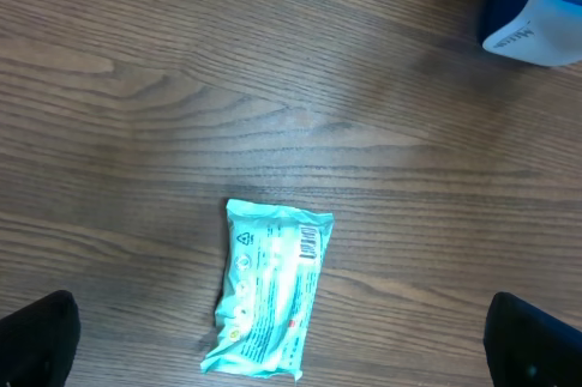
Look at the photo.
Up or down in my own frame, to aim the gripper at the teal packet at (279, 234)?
Down
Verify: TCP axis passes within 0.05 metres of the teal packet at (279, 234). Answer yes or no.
No
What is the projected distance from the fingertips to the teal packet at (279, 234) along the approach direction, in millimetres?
About 168 millimetres
